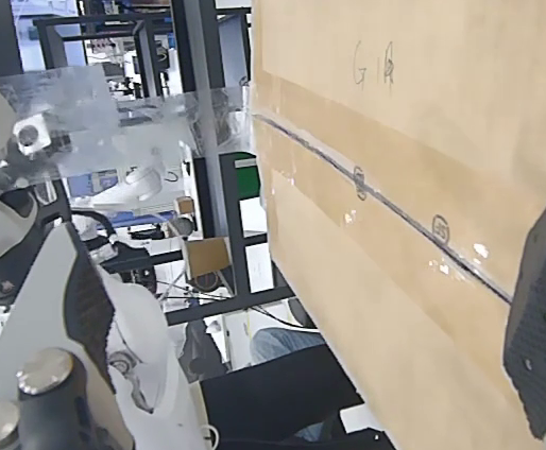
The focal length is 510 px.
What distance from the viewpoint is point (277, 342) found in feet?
4.828

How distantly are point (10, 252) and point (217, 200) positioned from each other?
56.1cm

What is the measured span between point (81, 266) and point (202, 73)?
813 millimetres

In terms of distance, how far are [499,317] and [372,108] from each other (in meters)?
0.086

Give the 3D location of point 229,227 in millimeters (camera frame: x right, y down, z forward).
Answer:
(-72, 11, 836)

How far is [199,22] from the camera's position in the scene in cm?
78.8

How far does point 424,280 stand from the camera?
0.572 ft

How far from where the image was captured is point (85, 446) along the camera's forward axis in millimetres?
76

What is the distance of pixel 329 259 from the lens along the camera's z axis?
0.262 m

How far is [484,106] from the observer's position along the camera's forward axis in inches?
4.85

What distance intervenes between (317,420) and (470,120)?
3.304 feet

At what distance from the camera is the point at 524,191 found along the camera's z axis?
115 millimetres

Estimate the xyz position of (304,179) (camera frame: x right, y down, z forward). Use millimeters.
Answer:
(15, -21, 273)

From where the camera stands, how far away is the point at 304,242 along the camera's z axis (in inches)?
11.72

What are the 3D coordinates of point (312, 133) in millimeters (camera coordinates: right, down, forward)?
(17, -42, 245)

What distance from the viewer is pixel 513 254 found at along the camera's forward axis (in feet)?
0.407

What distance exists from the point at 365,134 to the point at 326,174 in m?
0.051

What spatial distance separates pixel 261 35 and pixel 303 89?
0.068 meters
